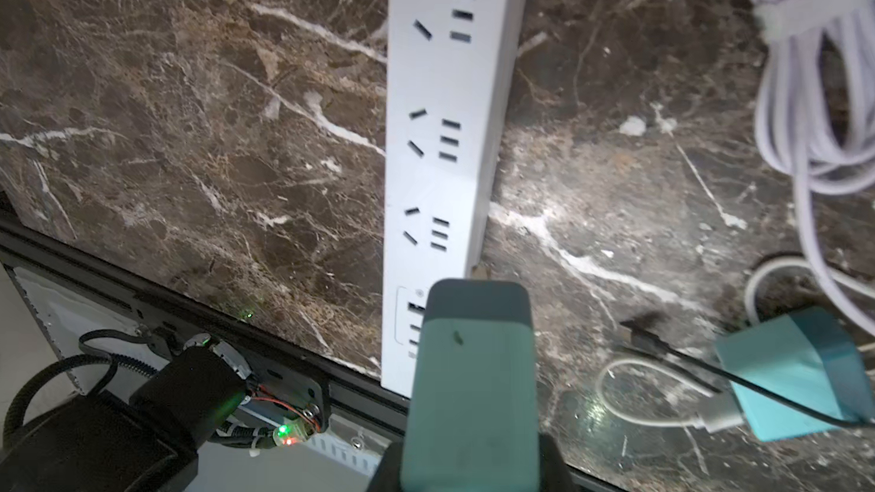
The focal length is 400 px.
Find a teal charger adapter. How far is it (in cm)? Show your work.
Location: (470, 459)
Edges: (410, 409), (537, 418)
Span in pixels = sqrt((537 - 410)**2 + (418 - 409)**2) = 127 px
Actual span ~ 2.5 cm
Distance = focal length * actual span / span in pixels = 400 * 2.5 / 127 = 7.9 cm
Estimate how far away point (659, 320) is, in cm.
19.9
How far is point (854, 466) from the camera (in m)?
0.201
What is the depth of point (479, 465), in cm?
7.1
